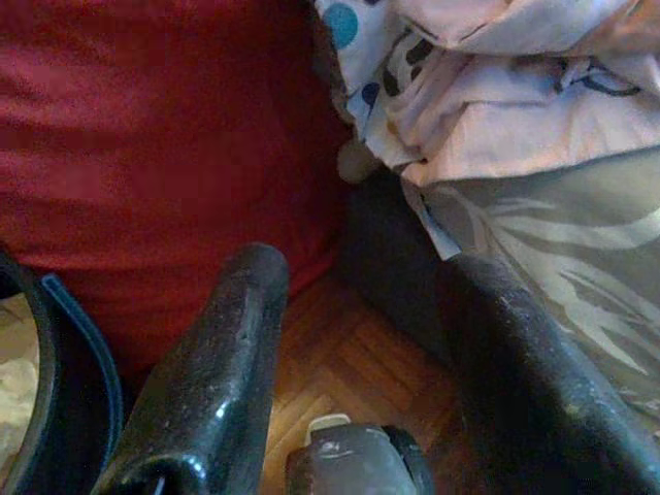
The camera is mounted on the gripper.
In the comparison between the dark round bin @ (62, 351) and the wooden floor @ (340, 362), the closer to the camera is the dark round bin.
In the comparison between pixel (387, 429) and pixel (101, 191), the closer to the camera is pixel (387, 429).
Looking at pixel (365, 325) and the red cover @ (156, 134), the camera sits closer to the red cover @ (156, 134).
